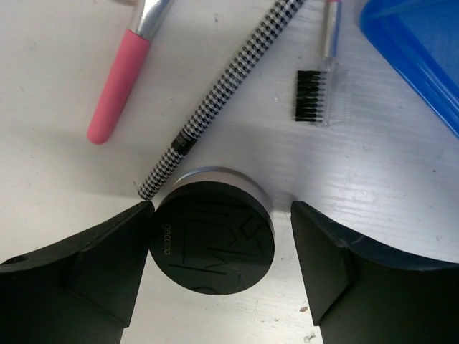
Operator: From the tips of the fingers, how far forward along the approach axis is the pink brush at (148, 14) in cm?
Robot: 4.6
Operator: From the tips of the fingers, how far forward along the approach axis is the blue divided tray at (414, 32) in cm?
Robot: 3.1
Operator: In which lateral direction, left or right, does the pink brush sit relative to the gripper?
Robot: left
Operator: How far must the fingertips go to be at the black round compact in cm?
Robot: 2.2
Operator: Tell me the sideways distance I'd have to cover to line up with the blue divided tray. [cm] Use signs: + is right.
Robot: +7.8
